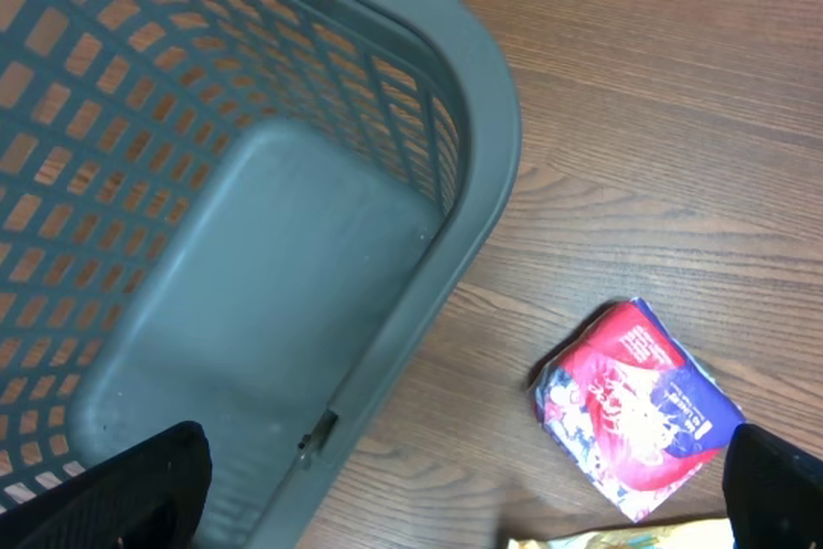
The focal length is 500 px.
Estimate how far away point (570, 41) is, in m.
0.47
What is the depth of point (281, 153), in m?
0.46
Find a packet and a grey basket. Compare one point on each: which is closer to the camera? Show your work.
Packet: pixel (634, 410), depth ≈ 37.7 cm
Grey basket: pixel (246, 153), depth ≈ 45.6 cm
Comparison: 37.7 < 45.6
Answer: packet
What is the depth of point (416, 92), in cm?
23.8
